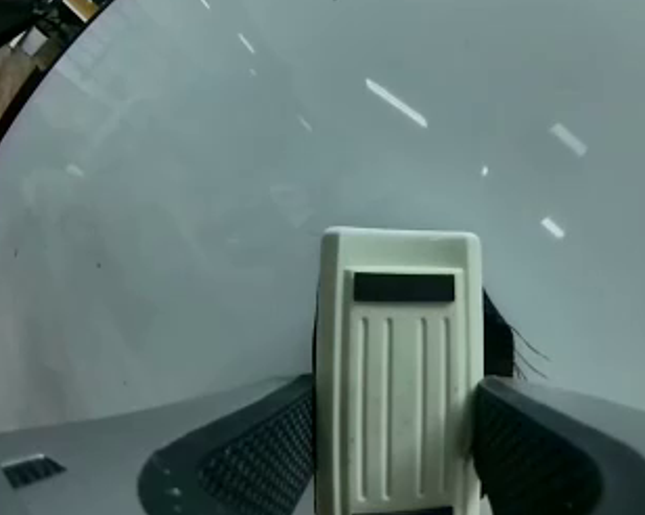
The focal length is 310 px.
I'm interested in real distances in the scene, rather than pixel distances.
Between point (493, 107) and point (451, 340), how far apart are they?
11.8 centimetres

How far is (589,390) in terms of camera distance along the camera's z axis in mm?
95

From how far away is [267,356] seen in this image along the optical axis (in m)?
0.148

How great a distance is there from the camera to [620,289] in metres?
0.096

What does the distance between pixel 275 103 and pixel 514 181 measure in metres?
0.143

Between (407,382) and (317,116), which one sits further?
(317,116)

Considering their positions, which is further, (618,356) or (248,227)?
(248,227)

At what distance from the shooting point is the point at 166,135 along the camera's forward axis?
21.3 centimetres

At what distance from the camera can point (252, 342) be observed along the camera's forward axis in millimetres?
152

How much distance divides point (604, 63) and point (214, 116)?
0.794ft

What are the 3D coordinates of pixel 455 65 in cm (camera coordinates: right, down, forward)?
(7.0, -10.6, 14.4)

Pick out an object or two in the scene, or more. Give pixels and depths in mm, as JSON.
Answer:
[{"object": "whiteboard", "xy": [348, 59], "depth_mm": 170}, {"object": "eraser", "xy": [396, 390], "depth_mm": 90}]

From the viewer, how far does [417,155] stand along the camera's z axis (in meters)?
0.141

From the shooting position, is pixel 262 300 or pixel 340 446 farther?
pixel 262 300

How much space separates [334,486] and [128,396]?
0.145m

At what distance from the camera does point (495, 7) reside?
0.470 feet

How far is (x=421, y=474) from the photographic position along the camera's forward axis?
0.087 metres

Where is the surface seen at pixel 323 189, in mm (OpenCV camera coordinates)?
(0, -34, 156)
